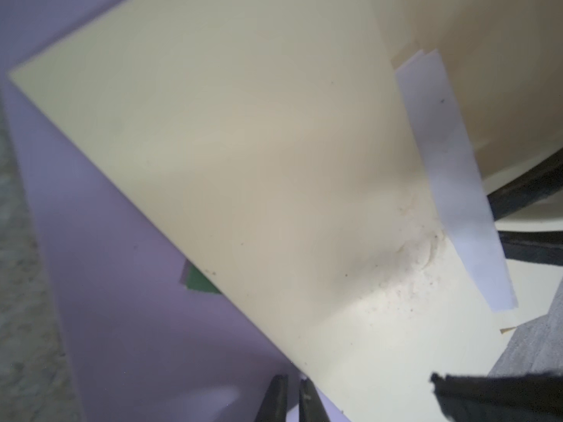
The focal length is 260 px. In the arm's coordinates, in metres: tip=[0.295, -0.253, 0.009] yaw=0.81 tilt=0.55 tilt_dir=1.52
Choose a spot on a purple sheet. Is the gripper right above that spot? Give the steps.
Purple sheet: pixel (173, 364)
Going straight down, the gripper lands at: (289, 387)
Error right in the picture ~ -0.038 m
Error up in the picture ~ 0.017 m
Picture right, in the arm's axes = (cos(yaw), sin(yaw)) = (cos(0.81), sin(0.81)) = (0.689, 0.724)
Picture up, in the arm's axes = (-sin(yaw), cos(yaw)) = (-0.724, 0.689)
Move = error right * picture right + error up * picture up = -0.038 * (0.689, 0.724) + 0.017 * (-0.724, 0.689) = (-0.038, -0.016) m
Target = tip + move = (0.295, -0.253) + (-0.038, -0.016) = (0.257, -0.269) m
Distance to move = sqrt((-0.038)**2 + (-0.016)**2) = 0.041 m
Lined up (within 0.02 m)? 0.041 >= 0.02, so no
